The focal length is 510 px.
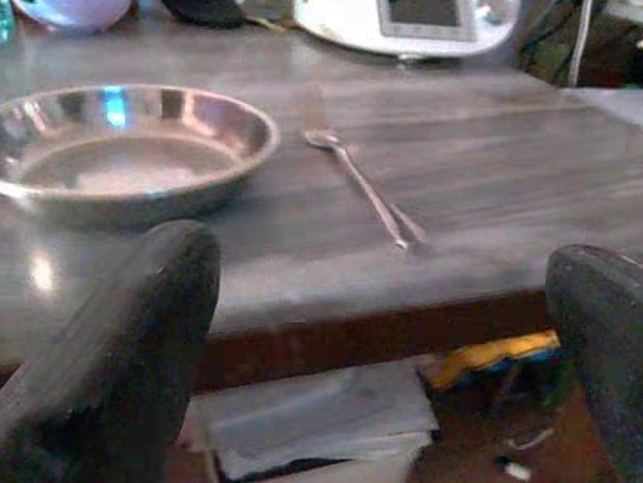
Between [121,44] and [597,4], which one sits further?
[597,4]

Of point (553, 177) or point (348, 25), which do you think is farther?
point (348, 25)

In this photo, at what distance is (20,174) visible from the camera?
26.4cm

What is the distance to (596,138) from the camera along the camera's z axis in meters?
0.431

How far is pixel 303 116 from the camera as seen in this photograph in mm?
406

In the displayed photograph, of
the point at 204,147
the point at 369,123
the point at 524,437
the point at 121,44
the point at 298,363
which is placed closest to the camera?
the point at 298,363

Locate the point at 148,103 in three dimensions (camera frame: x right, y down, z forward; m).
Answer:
(-0.110, -0.088, 0.324)

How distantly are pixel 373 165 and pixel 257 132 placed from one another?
0.267 ft

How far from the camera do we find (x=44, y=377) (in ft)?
0.199

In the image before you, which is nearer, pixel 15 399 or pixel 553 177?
pixel 15 399

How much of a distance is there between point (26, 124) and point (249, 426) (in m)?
0.513

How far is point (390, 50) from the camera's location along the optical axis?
1.864 feet

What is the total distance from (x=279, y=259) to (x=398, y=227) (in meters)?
0.070

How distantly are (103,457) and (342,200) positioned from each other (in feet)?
0.789

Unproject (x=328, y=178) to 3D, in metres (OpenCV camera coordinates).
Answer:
(0.005, -0.039, 0.314)

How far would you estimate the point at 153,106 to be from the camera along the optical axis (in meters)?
0.325

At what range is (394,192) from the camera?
30.8 cm

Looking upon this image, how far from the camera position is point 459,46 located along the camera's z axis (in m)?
0.584

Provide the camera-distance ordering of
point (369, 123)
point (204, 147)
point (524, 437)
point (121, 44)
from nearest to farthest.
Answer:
point (204, 147) < point (369, 123) < point (121, 44) < point (524, 437)

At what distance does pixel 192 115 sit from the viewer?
32.7cm

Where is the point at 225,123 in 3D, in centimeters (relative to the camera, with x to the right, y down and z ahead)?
(-6.0, -7.5, 32.2)

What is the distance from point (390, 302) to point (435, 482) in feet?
2.679
